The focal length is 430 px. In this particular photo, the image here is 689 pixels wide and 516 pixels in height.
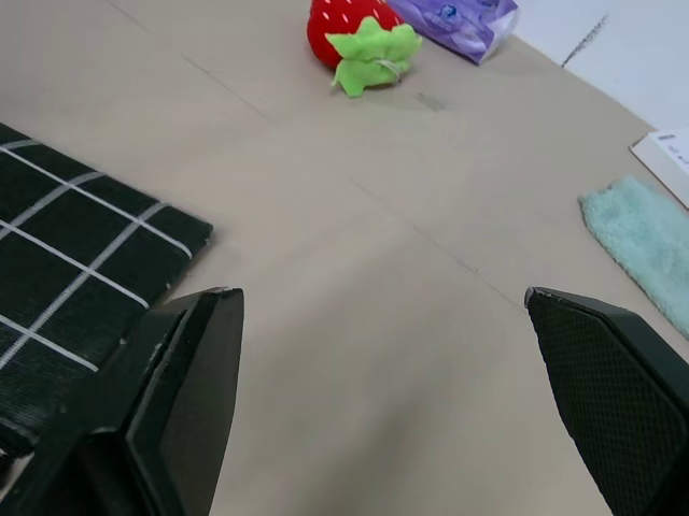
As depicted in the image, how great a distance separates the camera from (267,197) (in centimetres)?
27.8

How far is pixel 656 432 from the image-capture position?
0.197 ft

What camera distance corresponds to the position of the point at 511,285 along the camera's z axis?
12.04 inches

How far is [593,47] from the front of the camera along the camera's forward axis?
52.7cm

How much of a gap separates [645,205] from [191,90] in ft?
1.334

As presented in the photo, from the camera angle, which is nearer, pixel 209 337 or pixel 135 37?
pixel 209 337

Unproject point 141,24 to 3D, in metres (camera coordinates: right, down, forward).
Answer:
(-0.159, -0.187, 0.337)

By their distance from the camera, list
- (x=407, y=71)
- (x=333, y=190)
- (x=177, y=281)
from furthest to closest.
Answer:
1. (x=407, y=71)
2. (x=333, y=190)
3. (x=177, y=281)

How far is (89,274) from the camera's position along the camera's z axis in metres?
0.202

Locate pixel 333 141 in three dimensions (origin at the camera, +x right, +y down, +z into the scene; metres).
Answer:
(-0.005, -0.090, 0.330)

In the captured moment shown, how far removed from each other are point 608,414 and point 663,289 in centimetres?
35.3

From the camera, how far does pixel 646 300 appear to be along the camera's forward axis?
34.7 cm

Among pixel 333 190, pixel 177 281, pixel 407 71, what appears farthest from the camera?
pixel 407 71

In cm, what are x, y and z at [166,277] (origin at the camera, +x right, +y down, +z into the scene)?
(-8.9, 1.0, 21.6)

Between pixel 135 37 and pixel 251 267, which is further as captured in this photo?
pixel 135 37

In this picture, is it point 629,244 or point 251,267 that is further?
point 629,244

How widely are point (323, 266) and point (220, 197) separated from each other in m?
0.077

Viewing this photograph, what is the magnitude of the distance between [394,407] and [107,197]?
19.1cm

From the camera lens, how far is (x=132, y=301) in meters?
0.203

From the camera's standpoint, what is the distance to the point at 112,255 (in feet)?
0.692

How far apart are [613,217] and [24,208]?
1.412ft

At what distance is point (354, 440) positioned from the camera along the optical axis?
0.204m

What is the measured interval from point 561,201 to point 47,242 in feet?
1.280
